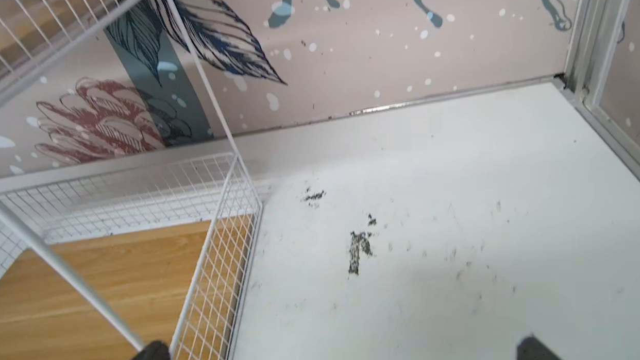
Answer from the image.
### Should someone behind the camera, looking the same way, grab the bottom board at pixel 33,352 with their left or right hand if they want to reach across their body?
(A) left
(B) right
B

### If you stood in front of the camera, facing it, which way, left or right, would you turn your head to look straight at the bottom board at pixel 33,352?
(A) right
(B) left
A

